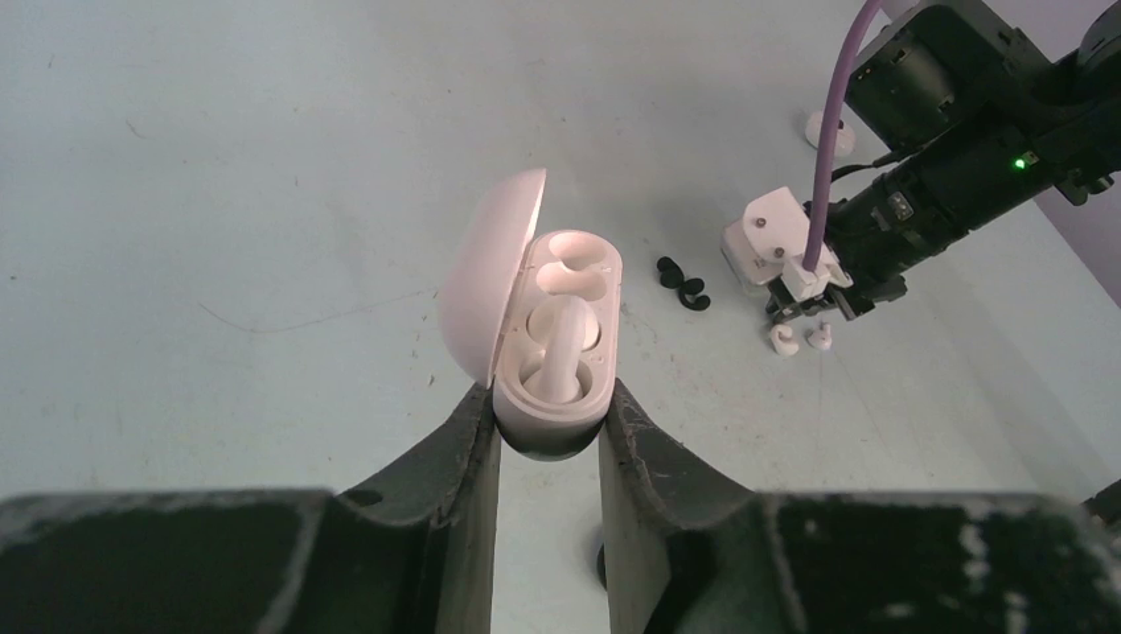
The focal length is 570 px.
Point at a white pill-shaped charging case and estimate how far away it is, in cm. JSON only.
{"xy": [526, 297], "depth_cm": 12.7}
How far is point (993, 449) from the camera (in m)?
0.478
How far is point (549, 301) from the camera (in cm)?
12.4
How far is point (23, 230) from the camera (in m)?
0.327
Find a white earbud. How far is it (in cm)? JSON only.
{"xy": [554, 383], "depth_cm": 11.1}
